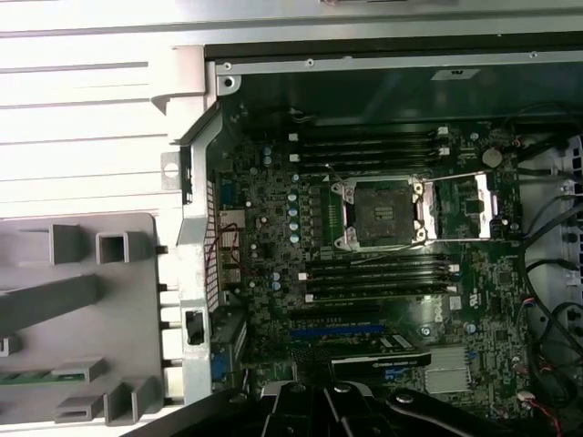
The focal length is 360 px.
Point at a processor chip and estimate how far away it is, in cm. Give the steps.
Position in the image: (383, 209)
Endpoints: (354, 215), (414, 215)
Apparent span = 414 - 354 = 60 px
Physical span ≈ 6.0 cm
Depth = focal length · physical span / apparent span = 360 · 6.0 / 60 = 36.0 cm
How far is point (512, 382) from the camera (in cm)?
36.4
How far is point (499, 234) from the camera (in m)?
0.363
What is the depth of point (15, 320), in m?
0.252
